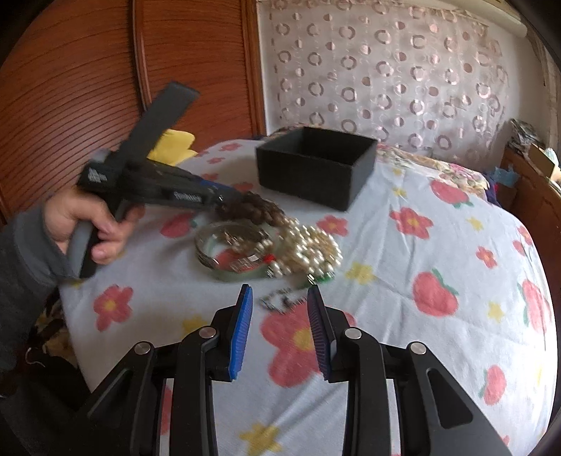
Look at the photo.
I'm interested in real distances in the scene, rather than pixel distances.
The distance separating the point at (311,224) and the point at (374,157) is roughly 6.1 inches.
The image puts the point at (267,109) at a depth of 84.3 inches.
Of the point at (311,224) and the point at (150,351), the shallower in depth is the point at (150,351).
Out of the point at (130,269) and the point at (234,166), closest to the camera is the point at (130,269).
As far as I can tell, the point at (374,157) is 11.2 inches from the camera.
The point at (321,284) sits 6.6 inches from the camera.
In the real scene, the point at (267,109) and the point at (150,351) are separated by 97.7 inches, point to point.
